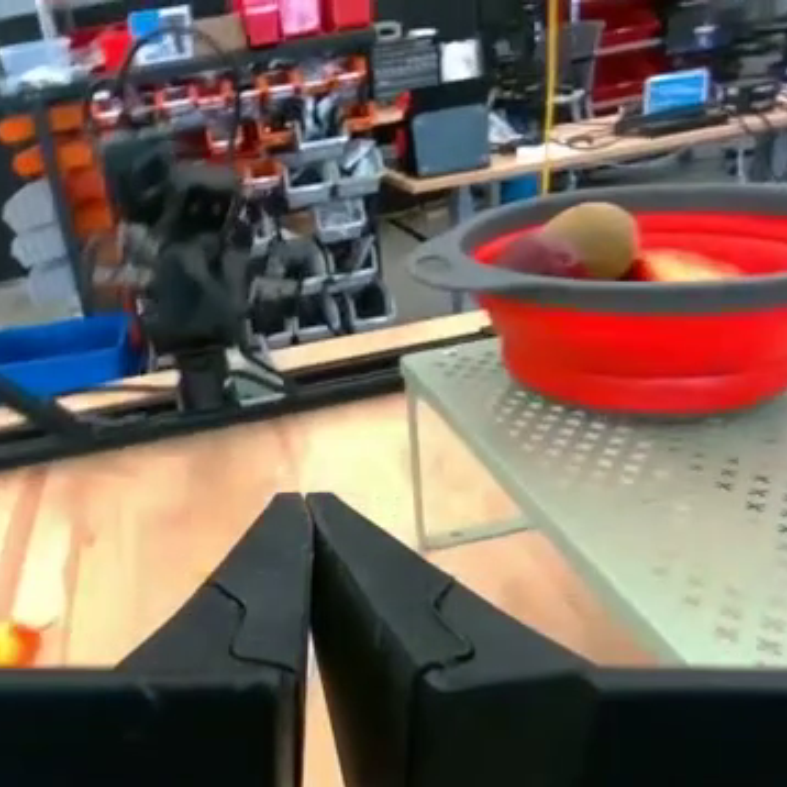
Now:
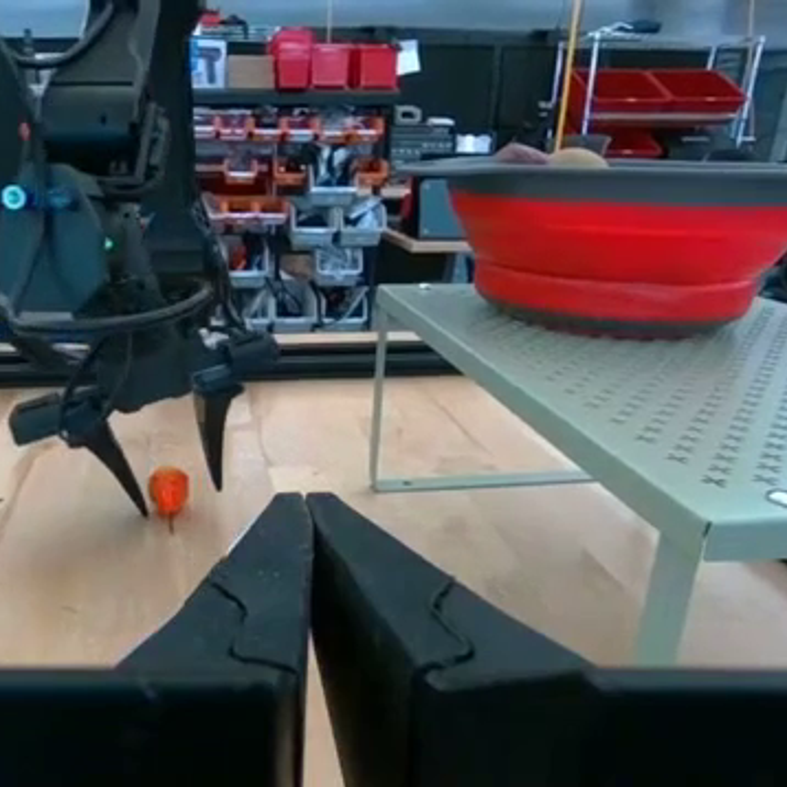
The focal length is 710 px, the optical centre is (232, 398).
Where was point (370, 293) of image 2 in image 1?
[376, 239]
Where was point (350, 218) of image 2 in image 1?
[345, 169]
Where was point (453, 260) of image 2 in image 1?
[459, 193]
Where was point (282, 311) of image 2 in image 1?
[290, 271]
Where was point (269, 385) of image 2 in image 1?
[299, 417]
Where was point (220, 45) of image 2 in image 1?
[184, 10]
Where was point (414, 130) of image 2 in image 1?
[395, 48]
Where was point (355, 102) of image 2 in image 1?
[332, 45]
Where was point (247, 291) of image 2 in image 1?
[251, 258]
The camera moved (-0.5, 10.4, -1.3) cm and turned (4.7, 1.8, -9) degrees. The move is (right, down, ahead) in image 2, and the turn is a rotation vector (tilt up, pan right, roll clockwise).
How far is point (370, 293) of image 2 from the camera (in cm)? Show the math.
Match in image 1: (376, 239)
Lens distortion: small
Without the rotation = (376, 239) rotated by (-4.7, -1.8, 9) degrees = (369, 322)
Disparity in y = 322 − 293 = 29 px
Pixels from centre = 322 − 398 = -76 px
Depth = (focal length × move down − pixels from centre × move ahead) / disparity = (710 × 10.4 − (-76) × (-1.3)) / 29 = (7384 − 98.8) / 29 = 7285.2 / 29 = 251.2 cm
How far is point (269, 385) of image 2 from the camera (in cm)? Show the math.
Match in image 1: (299, 417)
Lens distortion: small
Without the rotation = (299, 417) rotated by (-4.7, -1.8, 9) degrees = (269, 484)
Disparity in y = 484 − 385 = 99 px
Pixels from centre = 484 − 398 = 86 px
Depth = (focal length × move down − pixels from centre × move ahead) / disparity = (710 × 10.4 − 86 × (-1.3)) / 99 = (7384 − (-111.8)) / 99 = 7495.8 / 99 = 75.7 cm
